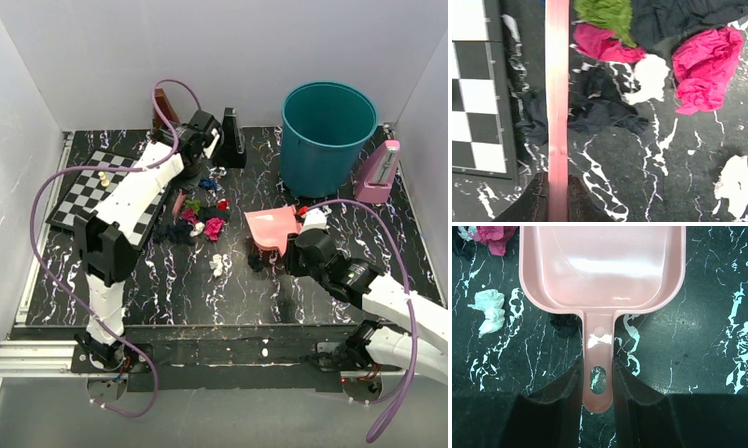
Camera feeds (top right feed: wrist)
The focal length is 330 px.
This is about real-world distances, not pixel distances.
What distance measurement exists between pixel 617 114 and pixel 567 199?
7.42 inches

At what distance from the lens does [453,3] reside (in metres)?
0.283

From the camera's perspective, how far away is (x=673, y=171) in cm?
33.7

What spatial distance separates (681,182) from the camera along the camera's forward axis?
34.1 centimetres

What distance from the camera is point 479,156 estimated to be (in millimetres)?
343

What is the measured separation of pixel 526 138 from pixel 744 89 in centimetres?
21.6

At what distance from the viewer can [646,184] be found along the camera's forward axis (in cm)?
34.8

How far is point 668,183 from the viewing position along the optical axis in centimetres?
34.3

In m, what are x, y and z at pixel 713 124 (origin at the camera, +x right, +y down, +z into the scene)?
(0.104, 0.013, 0.312)

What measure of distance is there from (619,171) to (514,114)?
0.128 m

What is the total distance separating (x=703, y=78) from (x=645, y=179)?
0.130 m

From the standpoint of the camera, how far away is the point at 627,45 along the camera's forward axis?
0.932 ft

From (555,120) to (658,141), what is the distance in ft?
0.660

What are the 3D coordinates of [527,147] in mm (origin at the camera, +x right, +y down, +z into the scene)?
(-81, 41, 354)

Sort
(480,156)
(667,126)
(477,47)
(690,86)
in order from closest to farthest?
1. (690,86)
2. (477,47)
3. (667,126)
4. (480,156)

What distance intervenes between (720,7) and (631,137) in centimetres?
13.7

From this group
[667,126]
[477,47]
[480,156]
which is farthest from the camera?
[480,156]

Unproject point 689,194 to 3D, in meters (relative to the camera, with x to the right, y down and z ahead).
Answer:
(0.094, 0.088, 0.344)

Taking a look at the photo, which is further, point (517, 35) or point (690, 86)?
point (517, 35)

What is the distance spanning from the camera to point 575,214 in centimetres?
9.3

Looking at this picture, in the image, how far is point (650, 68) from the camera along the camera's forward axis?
28.9cm

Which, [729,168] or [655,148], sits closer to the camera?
[729,168]
